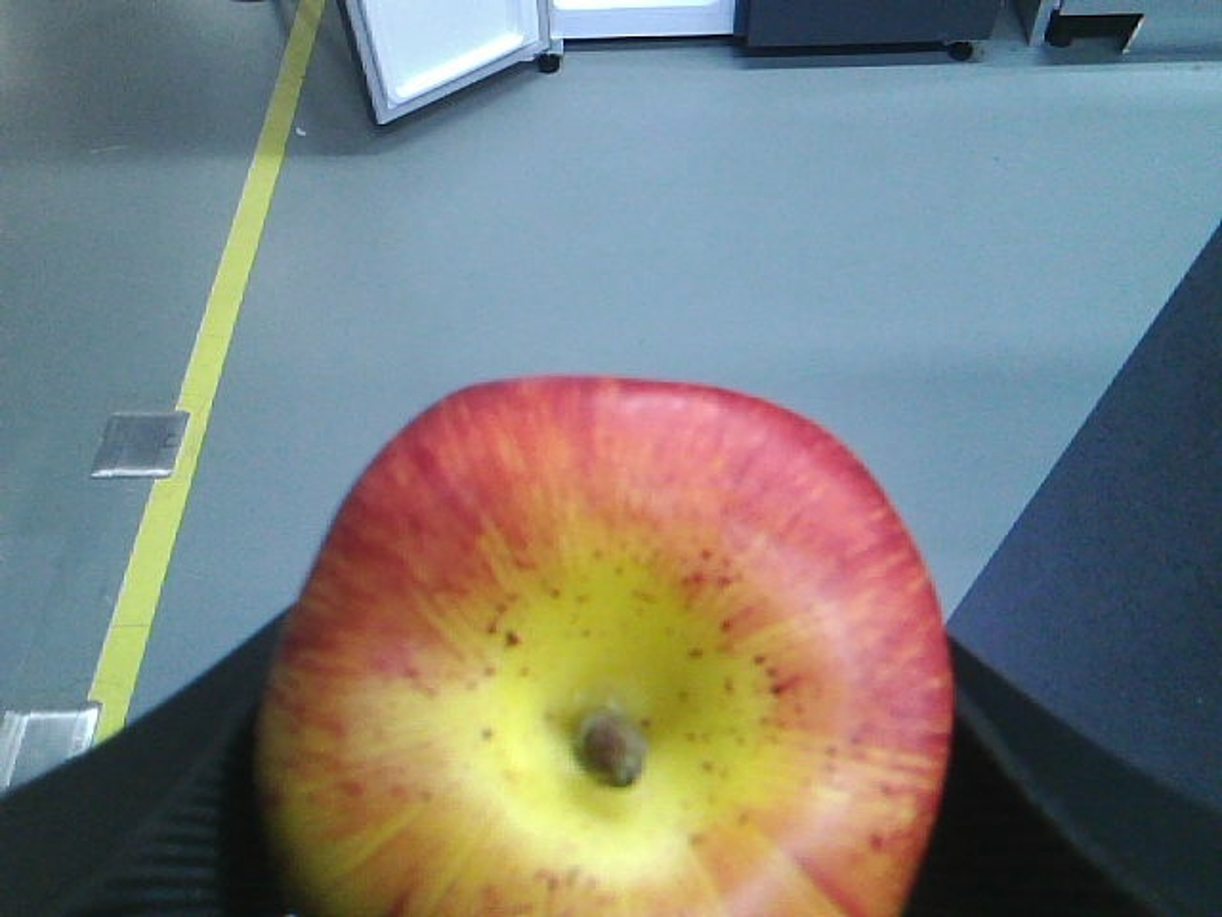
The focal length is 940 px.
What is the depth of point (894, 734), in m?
0.085
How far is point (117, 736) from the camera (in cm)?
8.7
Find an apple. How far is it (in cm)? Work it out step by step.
Position in the image: (613, 660)
Edge pixels: (279, 646), (946, 646)
Apparent size = 946 - 279 = 667 px
Physical size ~ 6.3 cm
Distance = focal length * physical size / apparent size = 940 * 6.3 / 667 = 8.9 cm
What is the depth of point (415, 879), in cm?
7.7
